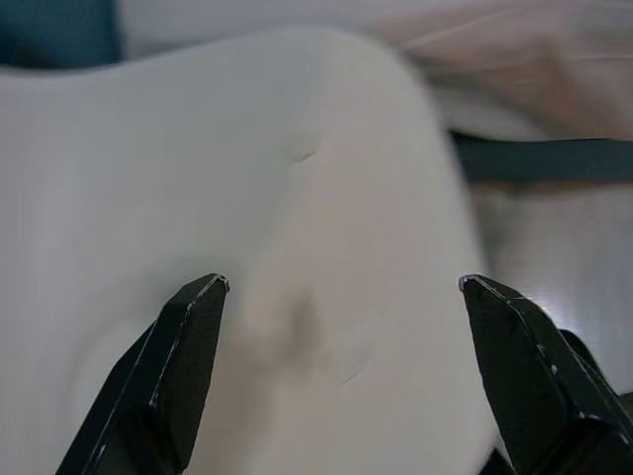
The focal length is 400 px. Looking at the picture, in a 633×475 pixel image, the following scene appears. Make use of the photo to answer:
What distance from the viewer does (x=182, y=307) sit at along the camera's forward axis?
8.6cm

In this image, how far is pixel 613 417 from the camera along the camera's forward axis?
63 millimetres

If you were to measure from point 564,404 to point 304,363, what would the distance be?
0.464ft

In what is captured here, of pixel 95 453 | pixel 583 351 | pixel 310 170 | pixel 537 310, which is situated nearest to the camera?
pixel 95 453

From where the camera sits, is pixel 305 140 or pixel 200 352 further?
pixel 305 140

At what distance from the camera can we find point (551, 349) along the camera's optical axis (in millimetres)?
74

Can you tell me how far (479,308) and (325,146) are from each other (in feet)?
0.546

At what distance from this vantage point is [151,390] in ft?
0.222

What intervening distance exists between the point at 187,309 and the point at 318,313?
0.418 feet

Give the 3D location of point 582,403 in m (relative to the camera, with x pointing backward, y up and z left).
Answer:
(-0.065, -0.027, -0.042)

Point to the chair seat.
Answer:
[199, 179]

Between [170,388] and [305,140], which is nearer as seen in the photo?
[170,388]

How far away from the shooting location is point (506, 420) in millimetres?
84

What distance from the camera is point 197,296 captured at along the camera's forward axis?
9.1cm

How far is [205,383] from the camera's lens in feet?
0.296

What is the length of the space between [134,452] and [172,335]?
20mm

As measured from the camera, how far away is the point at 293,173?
24.4 cm

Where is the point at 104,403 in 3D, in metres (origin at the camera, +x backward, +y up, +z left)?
(-0.067, -0.028, 0.036)
